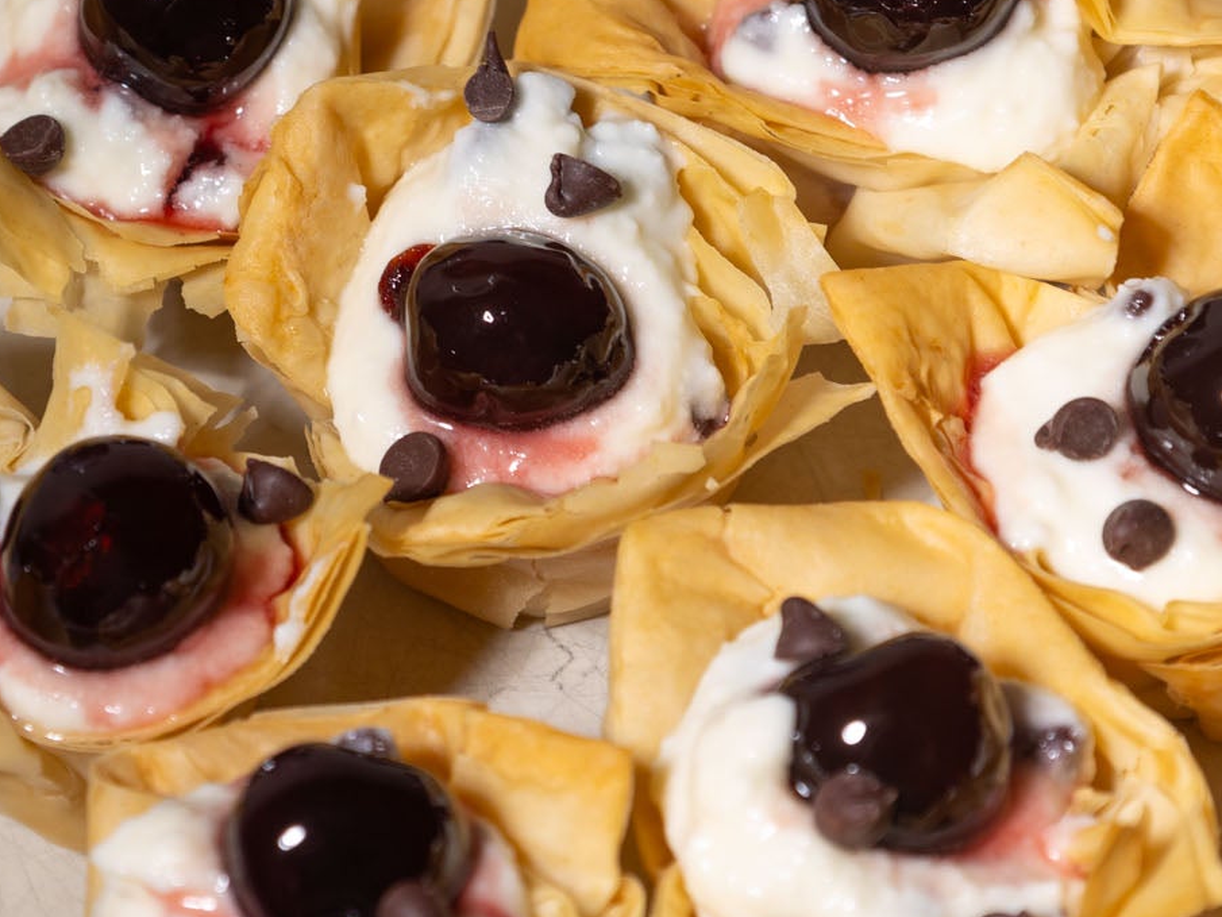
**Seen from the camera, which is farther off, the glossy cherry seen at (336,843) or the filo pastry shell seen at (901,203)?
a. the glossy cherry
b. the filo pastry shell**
b. the filo pastry shell

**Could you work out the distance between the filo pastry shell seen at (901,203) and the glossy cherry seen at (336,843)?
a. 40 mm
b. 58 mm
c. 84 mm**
c. 84 mm

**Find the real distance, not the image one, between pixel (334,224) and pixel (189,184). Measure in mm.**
14 mm.

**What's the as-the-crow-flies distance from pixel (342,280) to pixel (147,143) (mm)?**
21 mm.

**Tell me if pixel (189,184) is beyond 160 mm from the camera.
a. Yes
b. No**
a. Yes

